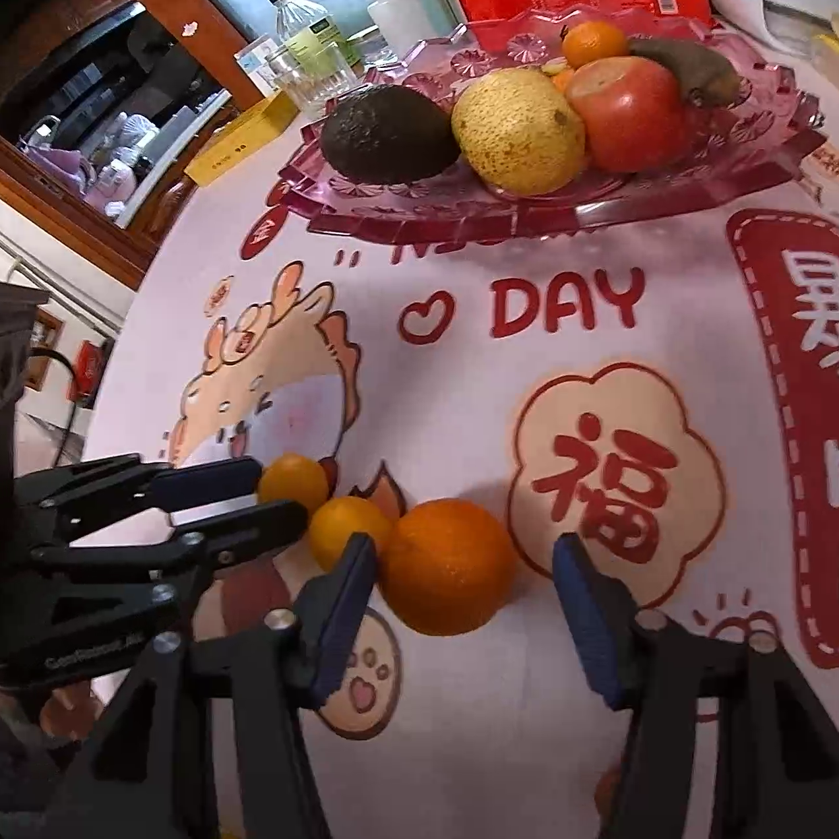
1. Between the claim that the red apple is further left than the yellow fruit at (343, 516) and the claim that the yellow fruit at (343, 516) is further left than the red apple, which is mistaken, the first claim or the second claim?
the first claim
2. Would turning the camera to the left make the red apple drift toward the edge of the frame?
yes
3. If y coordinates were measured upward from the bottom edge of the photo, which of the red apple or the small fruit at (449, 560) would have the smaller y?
the small fruit
